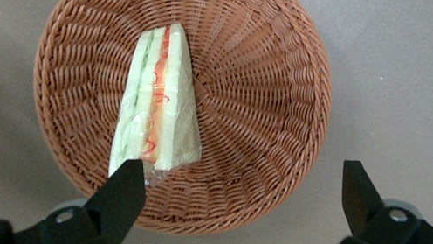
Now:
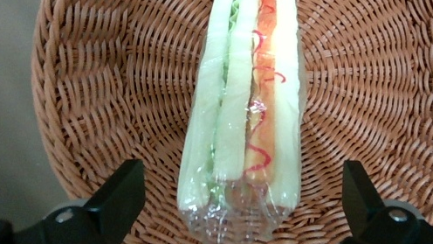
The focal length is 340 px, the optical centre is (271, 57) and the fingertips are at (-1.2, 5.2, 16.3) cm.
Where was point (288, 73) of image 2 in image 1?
[171, 95]
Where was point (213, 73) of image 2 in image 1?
[129, 102]
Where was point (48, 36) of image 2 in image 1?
[42, 92]
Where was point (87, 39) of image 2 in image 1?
[67, 88]
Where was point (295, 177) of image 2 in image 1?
[170, 154]
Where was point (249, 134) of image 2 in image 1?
[144, 134]
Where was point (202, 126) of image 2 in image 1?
[121, 134]
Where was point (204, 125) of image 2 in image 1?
[122, 133]
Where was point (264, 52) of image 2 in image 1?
[158, 85]
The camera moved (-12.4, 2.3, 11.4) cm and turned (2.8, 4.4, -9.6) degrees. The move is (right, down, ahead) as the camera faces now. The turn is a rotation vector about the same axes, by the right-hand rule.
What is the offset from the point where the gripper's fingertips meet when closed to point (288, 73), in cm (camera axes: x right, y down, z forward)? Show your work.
Match in image 1: (171, 95)
Lens distortion: small
Without the rotation = (171, 95) rotated by (-2.8, -4.4, 9.6) degrees = (135, 93)
Disparity in x = 135 - 288 = -153 px
Pixels from centre = 135 - 271 = -136 px
Depth = (focal length · move right - pixels from centre · move ahead) / disparity = (340 · (-12.4) - (-136) · 11.4) / (-153) = (-4216 - (-1550.4)) / (-153) = -2665.6 / (-153) = 17.4 cm
Right of the camera = (x - centre x) · depth / focal length = (288 - 271) · 17.4 / 340 = 0.9 cm
Down from the camera = (y - centre y) · depth / focal length = (73 - 57) · 17.4 / 340 = 0.8 cm
From the fingertips = (right, down, depth) - fingertips = (0.9, 0.8, 17.4) - (-1.2, 5.2, 16.3) = (2.1, -4.4, 1.1) cm
Is that point where the fingertips would close? no
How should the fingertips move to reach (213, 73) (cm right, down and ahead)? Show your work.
Match in image 1: (129, 102)
Lens distortion: small
Without the rotation = (129, 102) rotated by (-2.8, -4.4, 9.6) degrees = (89, 93)
Disparity in x = 89 - 213 = -124 px
Pixels from centre = 89 - 271 = -182 px
Depth = (focal length · move right - pixels from centre · move ahead) / disparity = (340 · (-12.4) - (-182) · 11.4) / (-124) = (-4216 - (-2074.8)) / (-124) = -2141.2 / (-124) = 17.3 cm
Right of the camera = (x - centre x) · depth / focal length = (213 - 271) · 17.3 / 340 = -3.0 cm
Down from the camera = (y - centre y) · depth / focal length = (73 - 57) · 17.3 / 340 = 0.8 cm
From the fingertips = (right, down, depth) - fingertips = (-3.0, 0.8, 17.3) - (-1.2, 5.2, 16.3) = (-1.8, -4.4, 1.0) cm
Is that point where the fingertips would close? no
